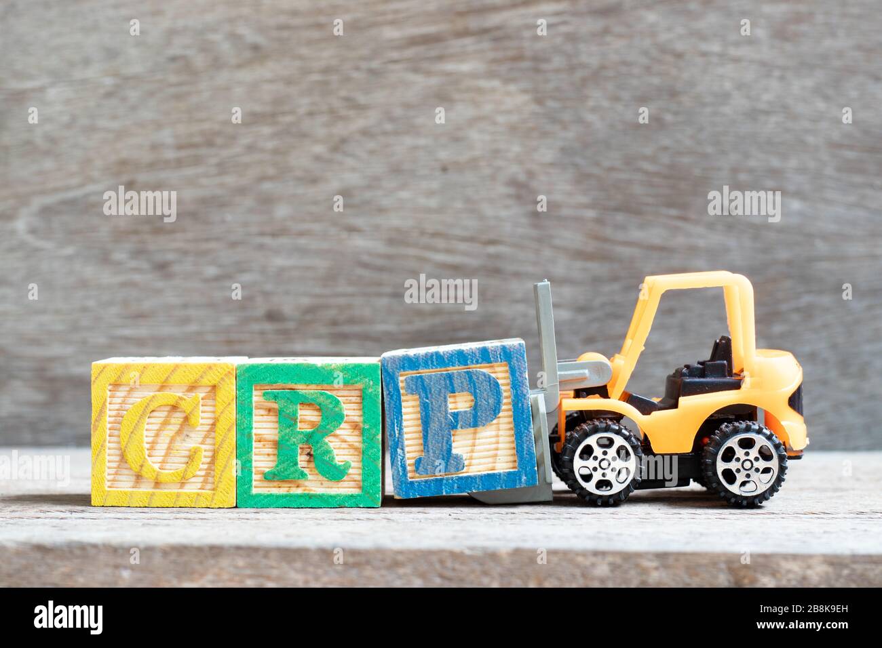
Side to side, the width of the green alphabet block at column 309, row 432 is about 31 mm.
The longest visible dimension of the toy forklift at column 678, row 428 is 73 mm.
Measured across, the yellow alphabet block at column 164, row 432 comes to 30 mm.
The distance separating the toy forklift at column 678, row 428 and the yellow alphabet block at column 164, row 432 is roughly 108 mm.
The width of the wooden letter block at column 459, row 419 is 30 mm.
